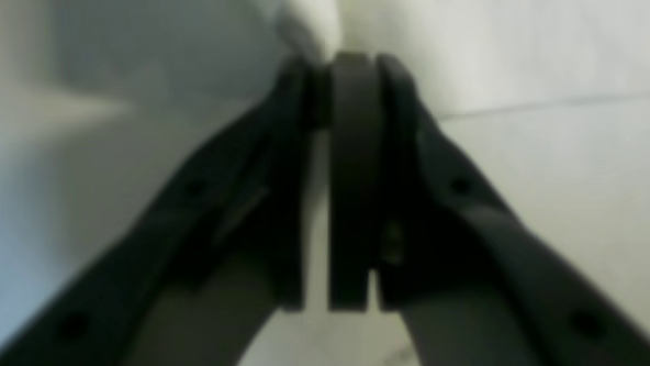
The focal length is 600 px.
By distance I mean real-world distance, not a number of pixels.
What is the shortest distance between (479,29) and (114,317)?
96mm

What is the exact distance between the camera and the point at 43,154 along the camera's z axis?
0.345 feet

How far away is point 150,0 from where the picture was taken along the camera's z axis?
106mm

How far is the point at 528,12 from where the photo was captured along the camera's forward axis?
13.1 centimetres

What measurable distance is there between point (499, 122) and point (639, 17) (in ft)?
0.149

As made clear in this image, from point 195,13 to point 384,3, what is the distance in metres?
0.038

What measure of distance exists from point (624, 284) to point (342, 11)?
95 mm

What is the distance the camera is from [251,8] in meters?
0.109

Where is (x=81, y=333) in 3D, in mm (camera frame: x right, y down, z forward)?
(-25, 16, 65)

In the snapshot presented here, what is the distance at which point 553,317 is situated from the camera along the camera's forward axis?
6.5 centimetres

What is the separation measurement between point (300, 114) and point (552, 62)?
69mm

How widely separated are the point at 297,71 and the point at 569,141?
0.230ft

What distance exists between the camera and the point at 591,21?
13.5 centimetres

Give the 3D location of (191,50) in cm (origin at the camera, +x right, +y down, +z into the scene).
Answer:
(-2.5, -2.5, 10.9)

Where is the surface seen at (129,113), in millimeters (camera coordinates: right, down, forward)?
(-35, -13, 108)

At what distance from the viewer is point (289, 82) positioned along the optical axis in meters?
0.104

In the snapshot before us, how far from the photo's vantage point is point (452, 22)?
4.93 inches

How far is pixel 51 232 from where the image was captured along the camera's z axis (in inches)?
4.22
